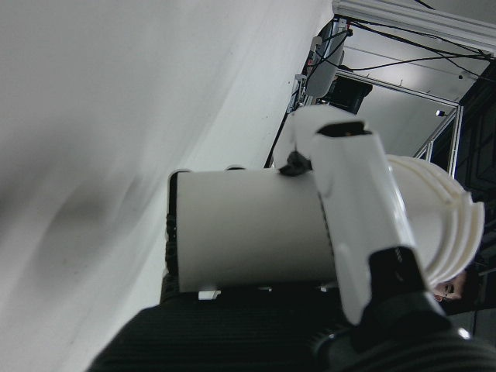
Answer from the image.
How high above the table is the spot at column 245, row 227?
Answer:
7.7 cm
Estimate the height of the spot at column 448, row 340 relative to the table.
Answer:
12.5 cm
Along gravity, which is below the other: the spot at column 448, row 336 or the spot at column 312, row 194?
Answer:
the spot at column 312, row 194
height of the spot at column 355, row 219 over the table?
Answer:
10.4 cm
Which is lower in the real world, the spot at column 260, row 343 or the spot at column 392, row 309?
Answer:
the spot at column 260, row 343
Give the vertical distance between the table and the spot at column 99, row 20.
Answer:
0.0 cm
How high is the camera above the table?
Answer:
9.2 cm
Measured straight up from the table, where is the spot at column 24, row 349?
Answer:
0.0 cm
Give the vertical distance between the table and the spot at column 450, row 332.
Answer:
12.6 cm
